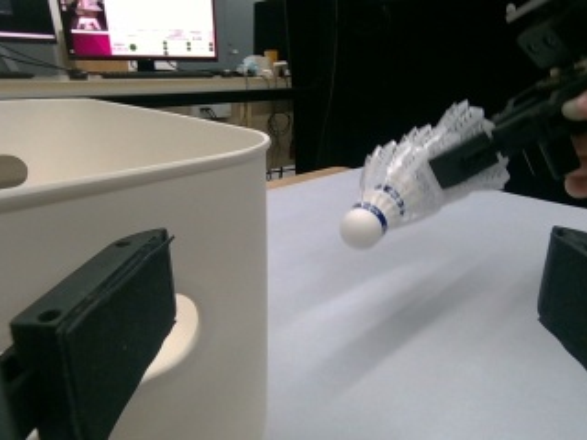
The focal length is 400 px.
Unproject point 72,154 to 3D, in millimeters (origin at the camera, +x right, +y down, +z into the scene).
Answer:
(-166, -49, 305)

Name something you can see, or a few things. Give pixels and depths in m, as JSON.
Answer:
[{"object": "shuttlecock", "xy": [395, 187], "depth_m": 0.254}]

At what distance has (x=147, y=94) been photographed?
47.55 inches

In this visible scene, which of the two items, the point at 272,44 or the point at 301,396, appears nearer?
the point at 301,396

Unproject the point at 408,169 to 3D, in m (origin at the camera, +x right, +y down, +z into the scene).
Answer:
(0.075, -0.033, 0.258)

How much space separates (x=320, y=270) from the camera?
1.177 ft

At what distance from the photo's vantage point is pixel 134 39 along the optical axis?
5.419 feet

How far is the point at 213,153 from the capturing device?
0.592ft

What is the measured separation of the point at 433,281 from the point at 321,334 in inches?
4.82

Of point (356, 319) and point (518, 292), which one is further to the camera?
point (518, 292)

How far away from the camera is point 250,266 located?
140mm

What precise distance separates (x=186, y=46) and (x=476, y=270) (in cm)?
174.3

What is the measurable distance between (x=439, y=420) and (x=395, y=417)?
0.90 inches

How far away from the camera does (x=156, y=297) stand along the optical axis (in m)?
0.080

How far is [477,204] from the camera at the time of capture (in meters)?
0.527

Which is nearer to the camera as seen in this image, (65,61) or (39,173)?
(39,173)

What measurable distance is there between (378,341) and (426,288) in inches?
3.36

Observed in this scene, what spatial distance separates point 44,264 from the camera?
9.1 centimetres
